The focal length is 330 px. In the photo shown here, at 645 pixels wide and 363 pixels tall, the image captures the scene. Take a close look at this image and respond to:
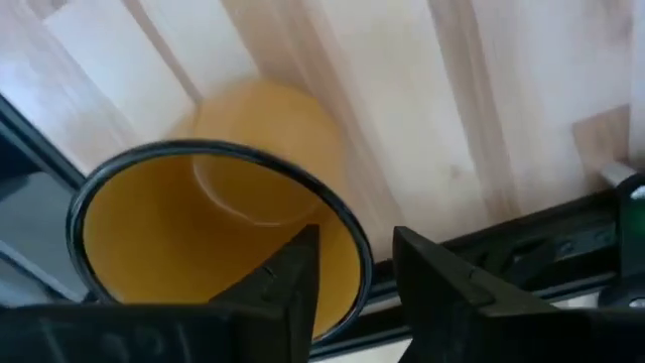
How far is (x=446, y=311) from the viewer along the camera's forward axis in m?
0.068

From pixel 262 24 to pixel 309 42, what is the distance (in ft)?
0.081

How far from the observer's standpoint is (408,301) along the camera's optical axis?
0.089m

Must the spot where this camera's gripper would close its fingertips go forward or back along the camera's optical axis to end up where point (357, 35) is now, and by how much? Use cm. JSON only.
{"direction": "forward", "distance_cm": 4.9}

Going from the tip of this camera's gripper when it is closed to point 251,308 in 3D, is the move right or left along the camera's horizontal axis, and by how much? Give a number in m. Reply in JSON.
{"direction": "left", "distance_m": 0.024}

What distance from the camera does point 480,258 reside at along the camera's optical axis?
20.6cm

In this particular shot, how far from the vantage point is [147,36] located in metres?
0.168

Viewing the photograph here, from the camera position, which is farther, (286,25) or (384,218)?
(384,218)

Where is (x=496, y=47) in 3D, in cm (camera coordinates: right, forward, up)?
(8.1, 15.4, 6.5)

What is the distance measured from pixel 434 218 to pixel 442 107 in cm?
7.6

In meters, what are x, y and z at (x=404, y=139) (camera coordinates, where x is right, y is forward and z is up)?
(0.044, 0.185, 0.025)

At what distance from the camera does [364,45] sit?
160 millimetres

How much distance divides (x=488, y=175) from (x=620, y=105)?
0.070 m

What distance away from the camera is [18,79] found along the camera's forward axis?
0.622ft

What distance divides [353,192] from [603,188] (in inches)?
5.74

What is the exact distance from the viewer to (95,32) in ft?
0.557

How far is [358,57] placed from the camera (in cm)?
16.3

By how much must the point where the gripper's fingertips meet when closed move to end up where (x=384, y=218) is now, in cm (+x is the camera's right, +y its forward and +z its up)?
(2.7, 10.8, -0.5)

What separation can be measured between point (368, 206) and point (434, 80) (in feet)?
0.285

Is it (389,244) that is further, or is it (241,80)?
(389,244)

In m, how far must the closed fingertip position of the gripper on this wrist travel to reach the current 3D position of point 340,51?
0.100

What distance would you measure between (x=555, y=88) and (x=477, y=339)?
0.511 ft

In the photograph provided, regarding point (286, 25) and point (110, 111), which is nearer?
point (286, 25)

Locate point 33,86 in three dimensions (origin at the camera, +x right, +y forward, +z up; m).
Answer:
(-0.174, 0.191, 0.058)

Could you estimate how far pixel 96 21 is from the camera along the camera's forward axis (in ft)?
0.547
